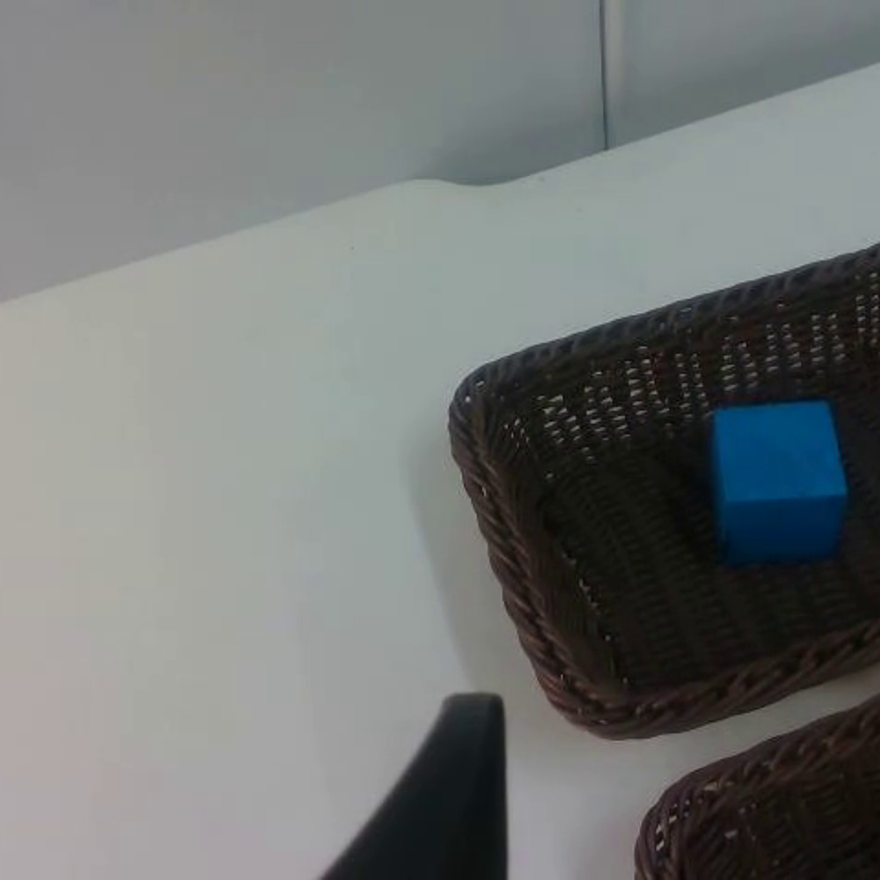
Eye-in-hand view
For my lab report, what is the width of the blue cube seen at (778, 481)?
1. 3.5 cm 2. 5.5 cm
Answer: 2
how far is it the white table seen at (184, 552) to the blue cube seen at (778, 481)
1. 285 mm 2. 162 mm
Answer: 1
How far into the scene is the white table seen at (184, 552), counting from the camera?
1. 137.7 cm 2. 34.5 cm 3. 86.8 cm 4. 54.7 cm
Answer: 4
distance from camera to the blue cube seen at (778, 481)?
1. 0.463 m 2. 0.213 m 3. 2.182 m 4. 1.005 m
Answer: 1
